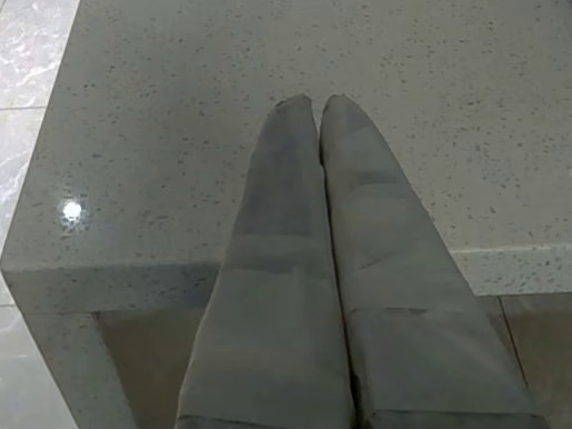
How far is the surface at [465, 9] from me, looking through this camera? Answer in a sentence.
I'd say 51.9 cm.
Find the real distance, not the image one, between the surface at [64, 293] and the surface at [43, 193]. Answer in a sentence.
It's about 6.0 cm.
In terms of distance to the camera, which is greater: the surface at [38, 76] or the surface at [488, 286]? Answer in a sentence.
The surface at [38, 76] is deeper.
Kindly provide the distance between the surface at [38, 76] and the surface at [480, 260]. Tell me briefly.
About 177.4 cm.
How far does the camera sit from the surface at [64, 293]? Tell me briefly.
Looks like 37.7 cm.
